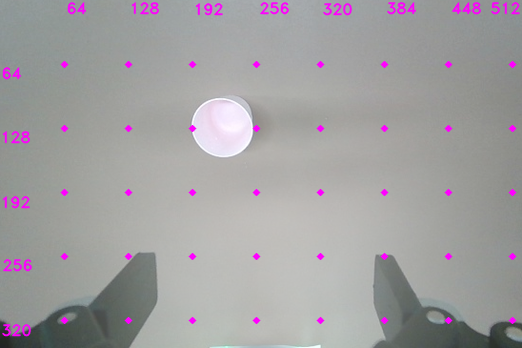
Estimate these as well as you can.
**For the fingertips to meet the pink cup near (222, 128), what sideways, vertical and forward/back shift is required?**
8.8 cm to the left, 2.3 cm up, 37.0 cm forward

